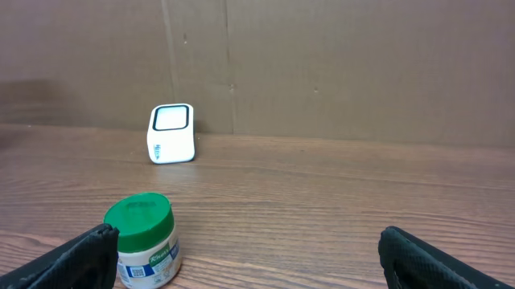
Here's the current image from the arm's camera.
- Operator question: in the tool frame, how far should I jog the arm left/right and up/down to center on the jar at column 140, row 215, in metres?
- 0.117 m to the left and 0.104 m down.
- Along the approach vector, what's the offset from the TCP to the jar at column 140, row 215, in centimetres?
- 13.6 cm forward.
